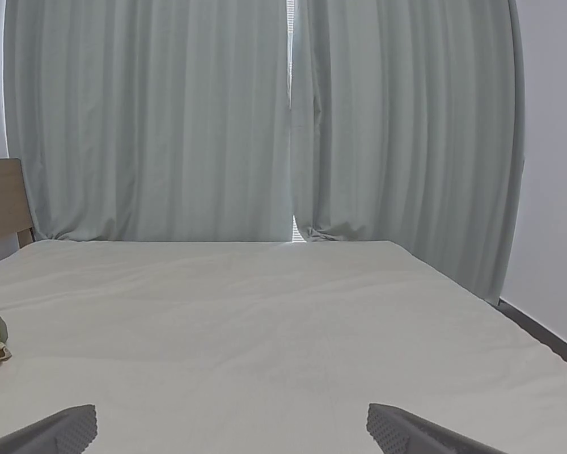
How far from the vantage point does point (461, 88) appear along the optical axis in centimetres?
140.1

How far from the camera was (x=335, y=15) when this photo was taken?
1253 millimetres

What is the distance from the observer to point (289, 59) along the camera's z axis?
1335 millimetres

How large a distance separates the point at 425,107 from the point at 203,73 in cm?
110.3

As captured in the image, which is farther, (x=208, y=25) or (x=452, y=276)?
(x=452, y=276)

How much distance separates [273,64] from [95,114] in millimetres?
900

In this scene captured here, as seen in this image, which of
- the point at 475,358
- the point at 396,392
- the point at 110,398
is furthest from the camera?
the point at 475,358

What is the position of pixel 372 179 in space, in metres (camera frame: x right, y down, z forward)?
(0.449, -0.241, 1.476)

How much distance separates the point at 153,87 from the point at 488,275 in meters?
2.123

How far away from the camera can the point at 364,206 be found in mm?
1506

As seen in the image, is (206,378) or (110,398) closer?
(110,398)

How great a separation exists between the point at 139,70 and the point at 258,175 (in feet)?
2.573

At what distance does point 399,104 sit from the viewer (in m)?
1.418

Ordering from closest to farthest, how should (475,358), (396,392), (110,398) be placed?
(110,398)
(396,392)
(475,358)

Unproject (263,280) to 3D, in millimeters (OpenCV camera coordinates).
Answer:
(-64, 174, 961)

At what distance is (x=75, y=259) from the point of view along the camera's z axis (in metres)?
1.054

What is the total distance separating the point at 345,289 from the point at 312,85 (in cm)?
94.9

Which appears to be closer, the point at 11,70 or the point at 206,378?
the point at 206,378

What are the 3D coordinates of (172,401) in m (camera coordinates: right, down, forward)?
(-0.173, 0.282, 0.403)

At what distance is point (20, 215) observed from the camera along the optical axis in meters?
1.172

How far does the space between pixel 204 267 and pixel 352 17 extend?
4.349 ft

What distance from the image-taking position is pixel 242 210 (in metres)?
1.462

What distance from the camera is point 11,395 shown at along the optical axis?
327 mm
